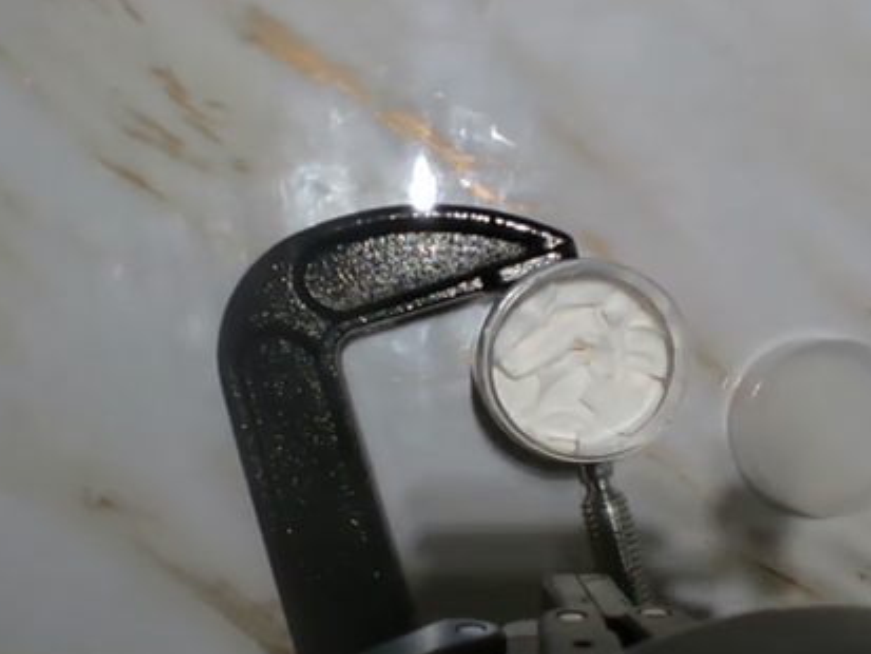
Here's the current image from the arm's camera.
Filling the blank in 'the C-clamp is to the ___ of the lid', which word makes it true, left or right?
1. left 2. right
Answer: 1.
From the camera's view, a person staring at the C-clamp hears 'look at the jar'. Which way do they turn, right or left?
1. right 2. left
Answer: 1.
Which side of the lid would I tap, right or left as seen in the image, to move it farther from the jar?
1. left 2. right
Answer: 1.
